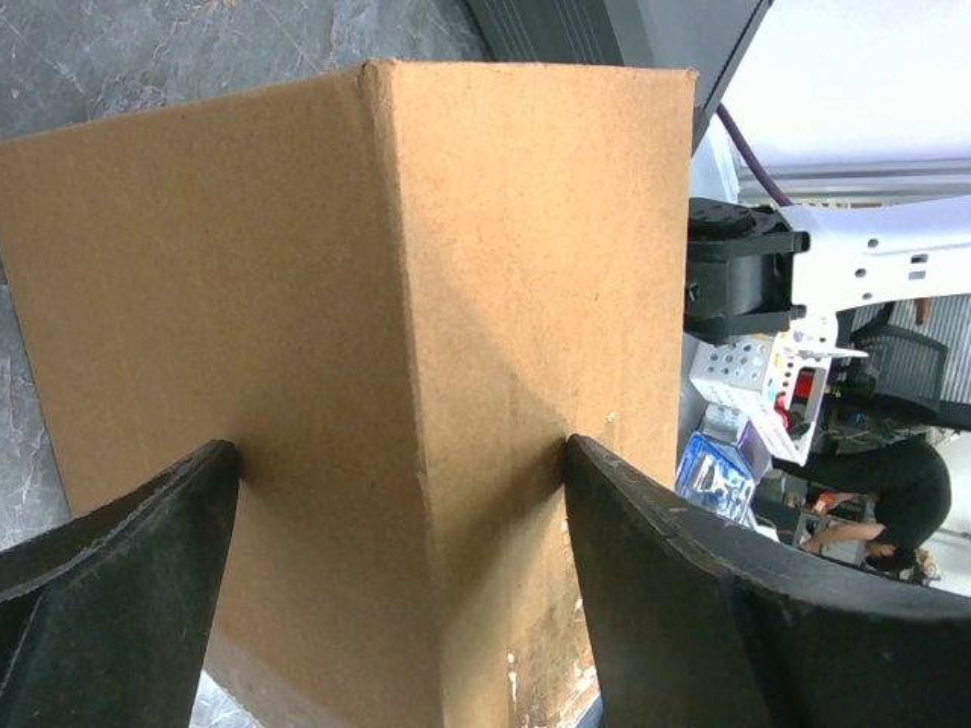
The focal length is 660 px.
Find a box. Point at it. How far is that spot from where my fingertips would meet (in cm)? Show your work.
Where the fingertips would meet: pixel (394, 448), depth ≈ 14.9 cm
Box: pixel (346, 264), depth ≈ 10.1 cm
Forward = object depth - fingertip depth = 10.1 - 14.9 = -4.8 cm
Right of the fingertips ≈ -0.7 cm
Down from the fingertips ≈ -3.4 cm
Straight-line distance = √(forward² + right² + down²) = √((-4.8)² + (-0.7)² + (-3.4)²) = 5.9 cm
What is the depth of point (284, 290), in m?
0.11
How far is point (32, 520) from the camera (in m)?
0.24
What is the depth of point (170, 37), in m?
0.26
